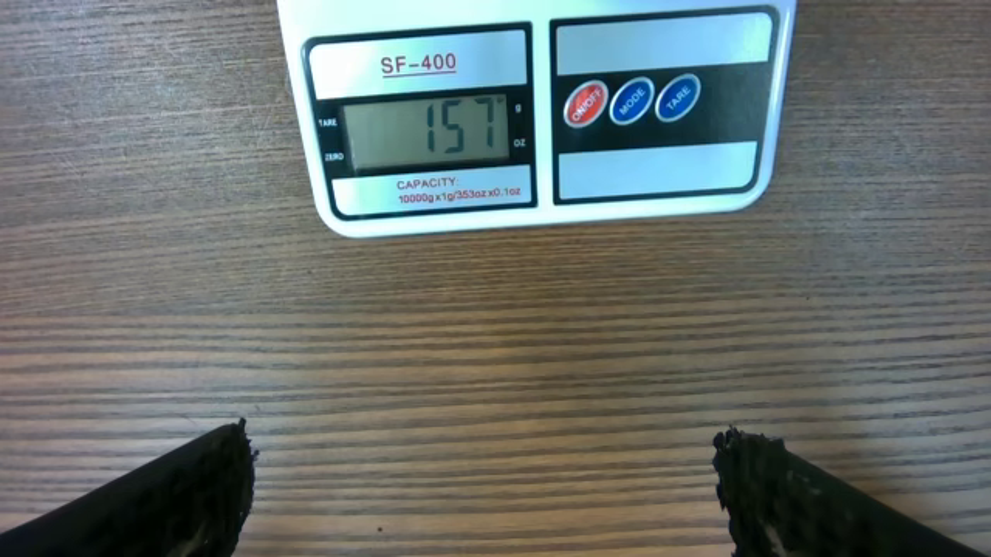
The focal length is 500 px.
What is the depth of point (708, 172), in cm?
16.4
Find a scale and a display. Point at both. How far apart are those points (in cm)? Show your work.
Scale: pixel (507, 113), depth ≈ 15.6 cm
Display: pixel (431, 132), depth ≈ 15.7 cm
Difference across the image ≈ 2.4 cm
Depth difference = 15.7 − 15.6 = 0.1 cm
Total distance = √(difference across the image² + depth difference²) = √(2.4² + 0.1²) = 2.4 cm
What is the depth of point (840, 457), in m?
0.214
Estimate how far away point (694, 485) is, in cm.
21.7
